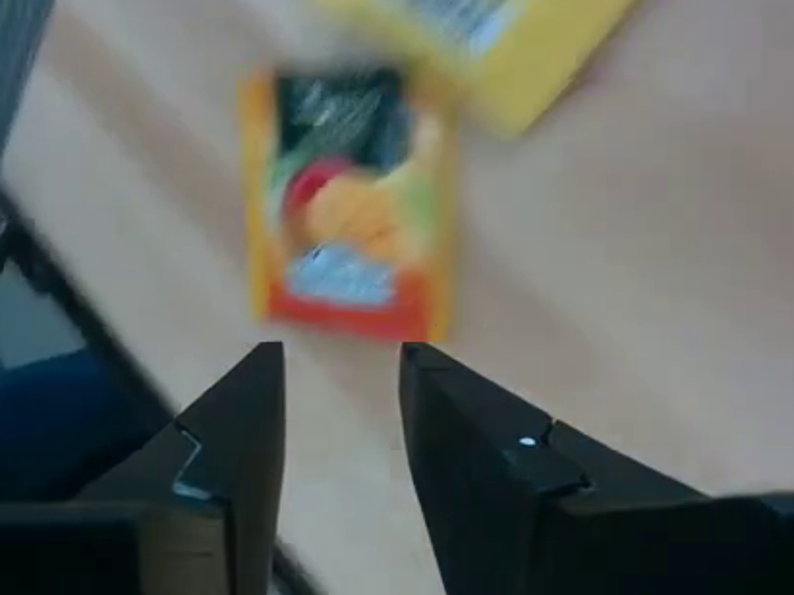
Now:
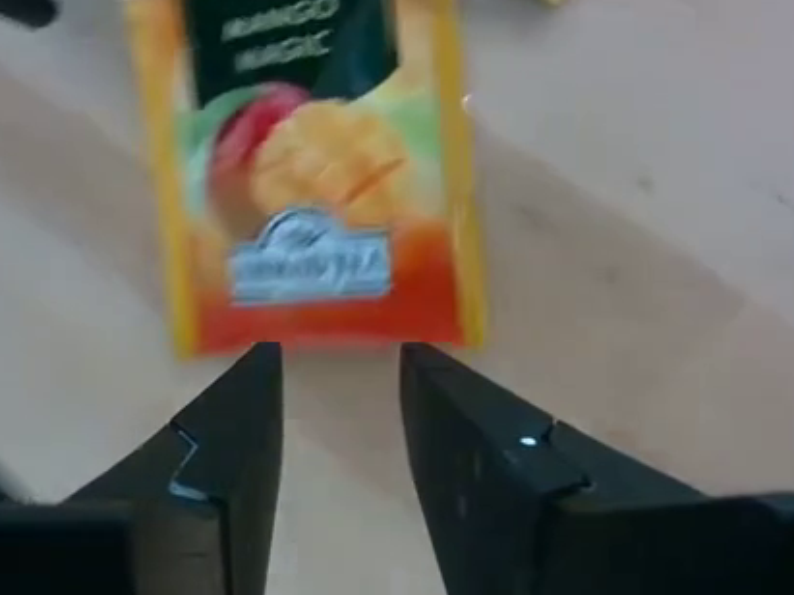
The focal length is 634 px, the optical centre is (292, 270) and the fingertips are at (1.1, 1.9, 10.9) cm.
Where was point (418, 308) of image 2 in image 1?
[405, 319]
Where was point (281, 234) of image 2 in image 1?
[324, 255]
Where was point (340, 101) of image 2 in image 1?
[373, 173]
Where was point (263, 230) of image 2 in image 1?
[314, 250]
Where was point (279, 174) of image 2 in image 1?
[327, 215]
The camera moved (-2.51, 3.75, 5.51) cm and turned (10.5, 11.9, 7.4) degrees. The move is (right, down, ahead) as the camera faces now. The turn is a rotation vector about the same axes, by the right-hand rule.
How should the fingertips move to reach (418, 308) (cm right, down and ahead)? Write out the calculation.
In image 1: (405, 319)
Lens distortion: small
With the camera's turn undone = (405, 319) rotated by (-10.5, -11.9, -7.4) degrees = (287, 430)
Parallax in x = 287 - 418 = -131 px
Pixels from centre = 287 - 292 = -5 px
Depth = (focal length * move right - pixels from centre * move ahead) / parallax = (634 * (-2.51) - (-5) * 5.51) / (-131) = (-1591.34 - (-27.55)) / (-131) = -1563.79 / (-131) = 11.9 cm
Right of the camera = (x - centre x) * depth / focal length = (418 - 292) * 11.9 / 634 = 2.4 cm
Down from the camera = (y - centre y) * depth / focal length = (308 - 270) * 11.9 / 634 = 0.7 cm
Offset = (right, down, depth) - fingertips = (2.4, 0.7, 11.9) - (1.1, 1.9, 10.9) = (1.3, -1.2, 1.0) cm
Between the fingers? maybe
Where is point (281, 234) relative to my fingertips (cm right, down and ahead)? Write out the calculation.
In image 1: (324, 255)
Lens distortion: small
With the camera's turn undone = (324, 255) rotated by (-10.5, -11.9, -7.4) degrees = (196, 377)
Parallax in y = 377 - 234 = 143 px
Pixels from centre = 377 - 270 = 107 px
Depth = (focal length * move down - pixels from centre * move ahead) / parallax = (634 * 3.75 - 107 * 5.51) / 143 = (2377.5 - 589.57) / 143 = 1787.93 / 143 = 12.5 cm
Right of the camera = (x - centre x) * depth / focal length = (281 - 292) * 12.5 / 634 = -0.2 cm
Down from the camera = (y - centre y) * depth / focal length = (234 - 270) * 12.5 / 634 = -0.7 cm
Offset = (right, down, depth) - fingertips = (-0.2, -0.7, 12.5) - (1.1, 1.9, 10.9) = (-1.3, -2.6, 1.6) cm
Between the fingers? no
